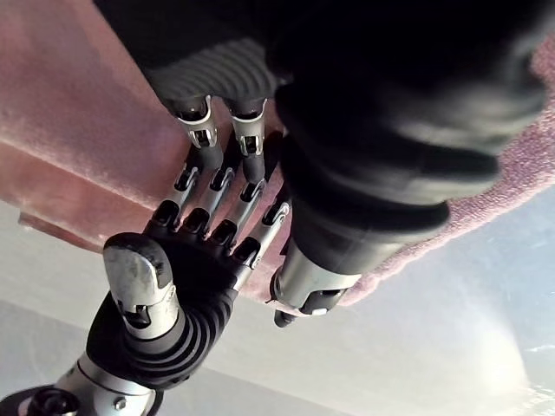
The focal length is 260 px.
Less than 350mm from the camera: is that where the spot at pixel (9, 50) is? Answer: Yep
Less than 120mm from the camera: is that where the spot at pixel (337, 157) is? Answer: Yep
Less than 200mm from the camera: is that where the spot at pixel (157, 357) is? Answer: Yep
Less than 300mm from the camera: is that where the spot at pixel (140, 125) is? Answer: Yep
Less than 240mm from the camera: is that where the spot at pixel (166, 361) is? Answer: Yep
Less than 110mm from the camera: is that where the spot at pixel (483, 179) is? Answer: Yep
